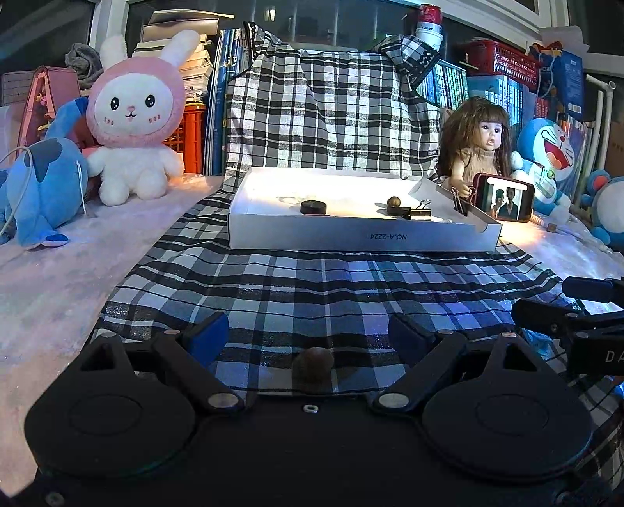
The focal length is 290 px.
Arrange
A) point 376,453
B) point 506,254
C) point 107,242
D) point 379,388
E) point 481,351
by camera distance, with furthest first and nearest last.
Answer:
point 506,254
point 107,242
point 379,388
point 481,351
point 376,453

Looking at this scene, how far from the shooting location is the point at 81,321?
15.6 cm

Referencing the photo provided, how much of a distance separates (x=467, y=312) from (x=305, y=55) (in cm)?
53.5

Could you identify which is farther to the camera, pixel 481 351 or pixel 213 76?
pixel 213 76

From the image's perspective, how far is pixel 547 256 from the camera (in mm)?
326

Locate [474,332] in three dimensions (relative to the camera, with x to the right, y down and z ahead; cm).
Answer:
(12.1, 6.4, 18.3)

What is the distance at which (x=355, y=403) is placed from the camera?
60mm

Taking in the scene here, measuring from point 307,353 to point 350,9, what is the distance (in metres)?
0.922

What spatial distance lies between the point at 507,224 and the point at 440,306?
352mm

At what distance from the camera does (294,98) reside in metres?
0.466

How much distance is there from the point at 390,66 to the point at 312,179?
284 mm

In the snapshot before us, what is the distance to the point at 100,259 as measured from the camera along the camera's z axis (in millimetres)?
232

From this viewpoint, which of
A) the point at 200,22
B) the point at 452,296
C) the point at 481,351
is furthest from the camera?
the point at 200,22

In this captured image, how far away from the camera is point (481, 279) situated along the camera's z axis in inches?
10.14

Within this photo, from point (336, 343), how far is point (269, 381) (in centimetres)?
5.0

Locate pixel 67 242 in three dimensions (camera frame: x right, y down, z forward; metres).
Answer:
(-0.281, -0.003, 0.250)

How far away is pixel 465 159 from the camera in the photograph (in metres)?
0.501

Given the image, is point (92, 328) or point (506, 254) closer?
point (92, 328)

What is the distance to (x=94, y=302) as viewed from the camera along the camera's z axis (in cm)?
17.6

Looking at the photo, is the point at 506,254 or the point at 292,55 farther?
the point at 292,55

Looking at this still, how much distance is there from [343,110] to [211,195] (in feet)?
0.918

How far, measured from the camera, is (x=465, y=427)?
45 millimetres

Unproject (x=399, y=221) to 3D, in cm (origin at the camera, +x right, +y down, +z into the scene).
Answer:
(8.6, -2.3, 27.3)
